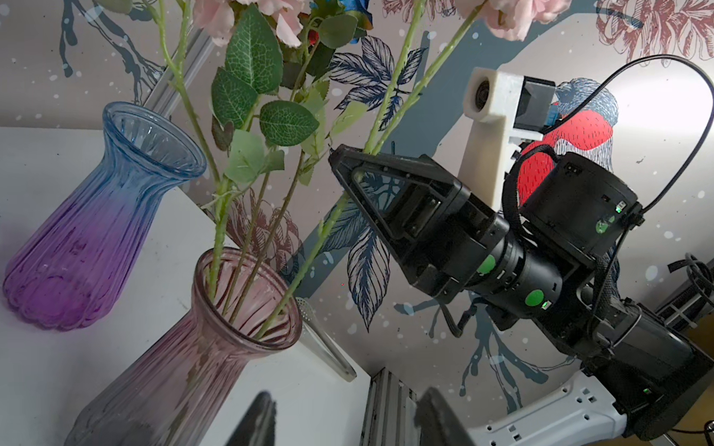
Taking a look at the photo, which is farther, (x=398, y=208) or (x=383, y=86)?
(x=383, y=86)

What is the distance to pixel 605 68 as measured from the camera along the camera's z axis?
608 mm

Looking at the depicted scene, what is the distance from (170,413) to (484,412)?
2.292ft

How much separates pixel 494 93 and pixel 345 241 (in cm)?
55.9

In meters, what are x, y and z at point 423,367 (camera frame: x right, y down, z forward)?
(0.141, 0.288, 0.797)

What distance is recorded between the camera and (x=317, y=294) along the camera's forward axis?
0.798 meters

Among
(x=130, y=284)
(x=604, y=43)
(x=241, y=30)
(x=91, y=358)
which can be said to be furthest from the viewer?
(x=604, y=43)

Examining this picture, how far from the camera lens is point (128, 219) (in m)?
0.348

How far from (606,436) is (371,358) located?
0.449m

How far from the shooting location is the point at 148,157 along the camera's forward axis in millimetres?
303

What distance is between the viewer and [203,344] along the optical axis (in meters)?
0.265

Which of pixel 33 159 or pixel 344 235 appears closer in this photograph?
pixel 33 159

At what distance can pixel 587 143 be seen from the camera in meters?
0.640

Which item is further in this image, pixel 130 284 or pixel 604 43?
pixel 604 43

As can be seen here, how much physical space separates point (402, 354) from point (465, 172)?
607 millimetres

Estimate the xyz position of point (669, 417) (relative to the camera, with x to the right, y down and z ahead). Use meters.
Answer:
(0.349, 0.202, 0.427)

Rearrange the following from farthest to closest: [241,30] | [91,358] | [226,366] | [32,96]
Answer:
1. [32,96]
2. [91,358]
3. [226,366]
4. [241,30]

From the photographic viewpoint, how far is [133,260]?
39.3 cm

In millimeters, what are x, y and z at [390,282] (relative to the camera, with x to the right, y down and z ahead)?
(68, 113, 761)

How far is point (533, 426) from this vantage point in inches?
18.02

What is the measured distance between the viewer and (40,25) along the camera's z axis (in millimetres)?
477

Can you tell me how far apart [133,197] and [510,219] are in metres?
0.337

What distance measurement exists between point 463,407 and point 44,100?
957mm
